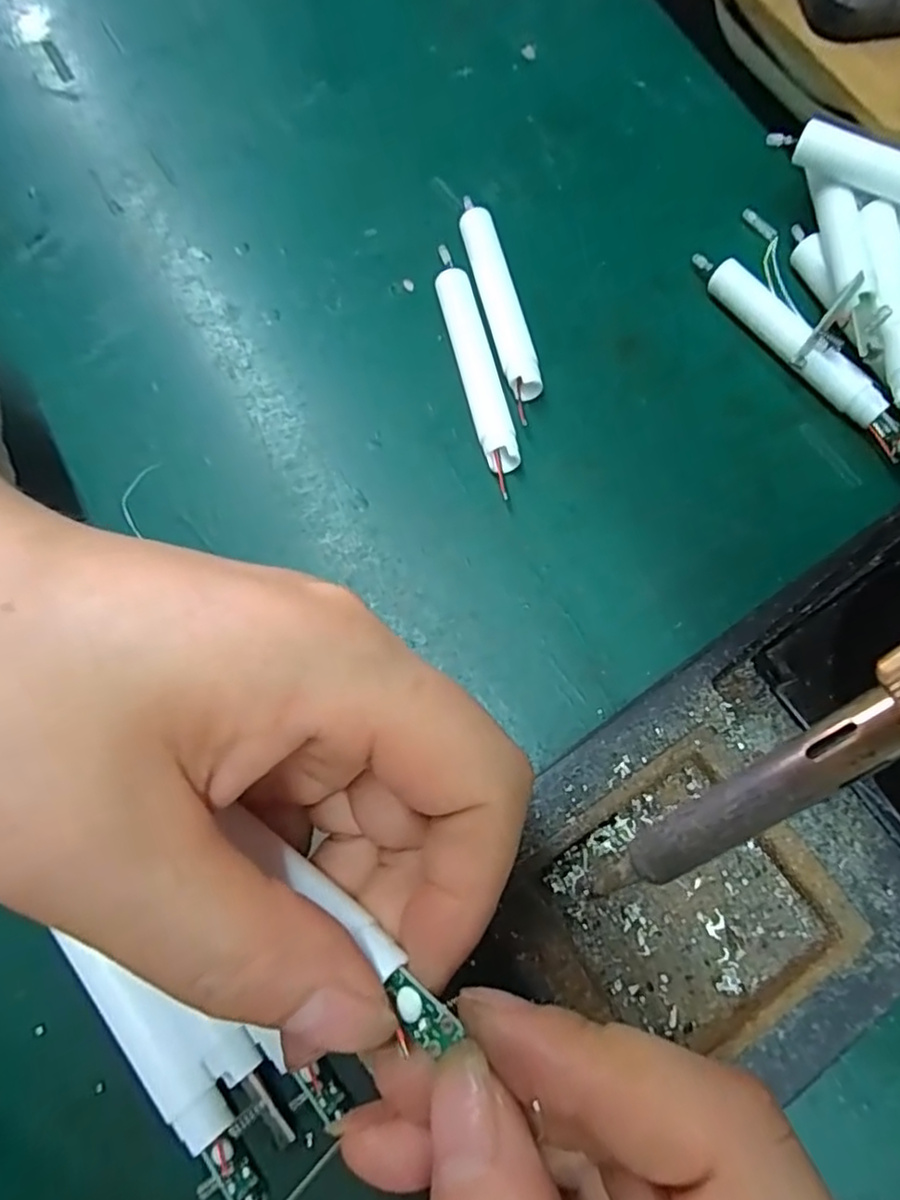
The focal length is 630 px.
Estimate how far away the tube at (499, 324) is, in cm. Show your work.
Endpoints: (469, 199), (531, 402)
Actual span ~ 7.8 cm
Apparent span = sqrt((531 - 469)**2 + (402 - 199)**2) = 212 px
Distance = focal length * actual span / apparent span = 630 * 7.8 / 212 = 23.2 cm
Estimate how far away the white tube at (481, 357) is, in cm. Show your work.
Endpoints: (441, 246), (509, 474)
Actual span ~ 8.5 cm
Apparent span = sqrt((509 - 441)**2 + (474 - 246)**2) = 238 px
Distance = focal length * actual span / apparent span = 630 * 8.5 / 238 = 22.5 cm
